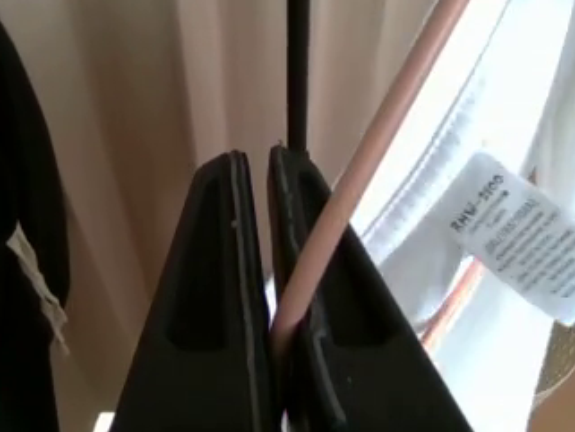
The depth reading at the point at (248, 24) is 76.1 centimetres.
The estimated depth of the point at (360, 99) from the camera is 103.3 centimetres.
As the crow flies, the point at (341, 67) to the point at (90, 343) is 63.0 centimetres.
